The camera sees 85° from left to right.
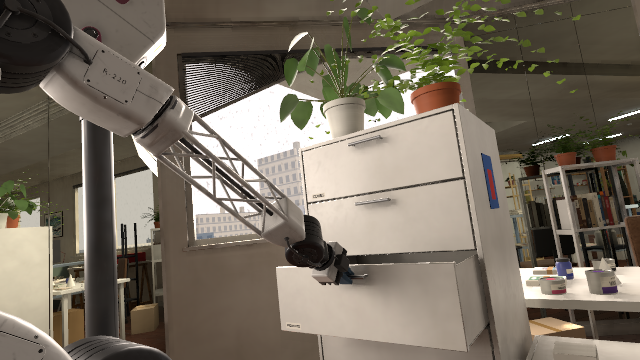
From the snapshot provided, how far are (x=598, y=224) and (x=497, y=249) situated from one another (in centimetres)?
214.5

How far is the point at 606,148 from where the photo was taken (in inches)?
106.76

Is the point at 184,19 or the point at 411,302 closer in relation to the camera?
the point at 411,302

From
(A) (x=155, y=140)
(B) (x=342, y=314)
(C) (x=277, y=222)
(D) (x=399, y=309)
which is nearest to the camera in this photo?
(A) (x=155, y=140)

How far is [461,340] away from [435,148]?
1.684 feet

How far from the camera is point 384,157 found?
1126 mm

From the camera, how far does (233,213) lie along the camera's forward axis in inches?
27.51

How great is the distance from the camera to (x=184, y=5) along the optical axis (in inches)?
108.42

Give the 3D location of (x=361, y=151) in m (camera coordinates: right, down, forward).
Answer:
(0.139, -0.096, 1.178)

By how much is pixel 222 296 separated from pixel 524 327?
2.12 meters

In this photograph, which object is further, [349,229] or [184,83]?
[184,83]

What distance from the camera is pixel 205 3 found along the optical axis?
275.8 cm

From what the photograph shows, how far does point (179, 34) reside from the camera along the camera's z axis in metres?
2.96

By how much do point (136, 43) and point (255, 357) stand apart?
2.55 metres

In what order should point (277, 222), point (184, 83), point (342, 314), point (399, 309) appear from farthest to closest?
point (184, 83) → point (342, 314) → point (399, 309) → point (277, 222)

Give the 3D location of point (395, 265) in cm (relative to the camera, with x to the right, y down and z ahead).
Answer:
(18.9, 21.4, 87.8)

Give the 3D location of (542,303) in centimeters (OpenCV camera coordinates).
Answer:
(84.9, 47.1, 134.0)

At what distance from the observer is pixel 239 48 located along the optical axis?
9.905ft

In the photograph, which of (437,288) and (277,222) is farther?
(437,288)

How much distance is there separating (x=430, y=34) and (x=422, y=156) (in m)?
2.71

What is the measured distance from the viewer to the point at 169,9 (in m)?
2.78

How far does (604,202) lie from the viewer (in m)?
2.63

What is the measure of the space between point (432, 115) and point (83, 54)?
87.0 cm
